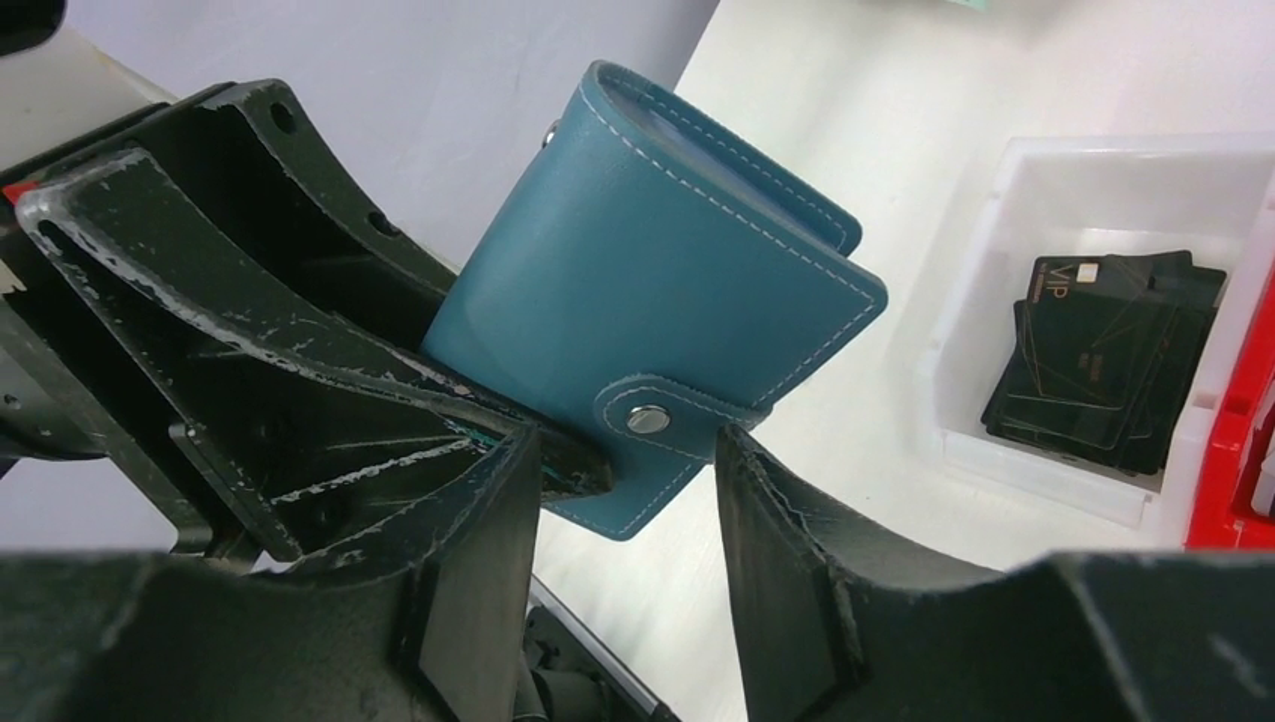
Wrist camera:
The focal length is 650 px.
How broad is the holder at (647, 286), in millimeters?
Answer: around 72 millimeters
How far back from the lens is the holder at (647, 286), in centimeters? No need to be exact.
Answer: around 13 centimeters
